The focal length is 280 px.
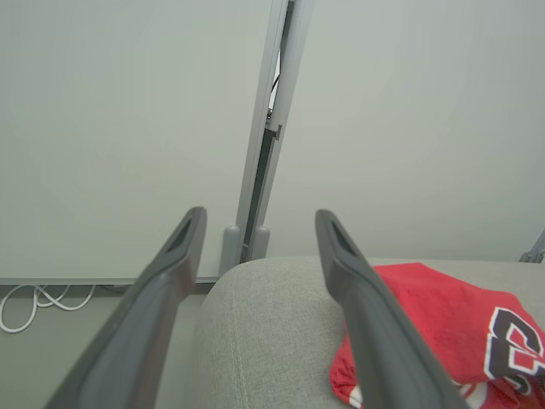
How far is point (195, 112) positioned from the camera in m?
0.560

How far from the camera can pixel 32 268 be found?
0.610 meters

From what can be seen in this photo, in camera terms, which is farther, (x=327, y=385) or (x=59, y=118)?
(x=59, y=118)

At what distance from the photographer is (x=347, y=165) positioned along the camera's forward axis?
2.329ft

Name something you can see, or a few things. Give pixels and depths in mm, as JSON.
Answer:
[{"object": "jersey", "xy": [469, 341], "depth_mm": 203}]

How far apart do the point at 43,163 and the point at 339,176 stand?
2.149 ft

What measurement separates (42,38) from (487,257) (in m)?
1.435

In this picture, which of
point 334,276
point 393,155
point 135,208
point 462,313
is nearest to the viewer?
point 334,276

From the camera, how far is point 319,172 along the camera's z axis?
701mm

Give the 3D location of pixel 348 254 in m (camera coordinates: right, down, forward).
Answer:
(0.023, 0.015, 0.084)

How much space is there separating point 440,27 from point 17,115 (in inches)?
34.72

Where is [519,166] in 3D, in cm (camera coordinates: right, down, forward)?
(78.3, -12.2, 87.7)

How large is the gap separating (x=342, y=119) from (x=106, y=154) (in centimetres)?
51.9

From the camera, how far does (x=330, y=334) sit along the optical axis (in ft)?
0.960

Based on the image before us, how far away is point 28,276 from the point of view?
0.614m

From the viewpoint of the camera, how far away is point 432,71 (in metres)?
0.653

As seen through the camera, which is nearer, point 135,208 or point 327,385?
point 327,385

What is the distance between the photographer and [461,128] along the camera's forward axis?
0.750 metres
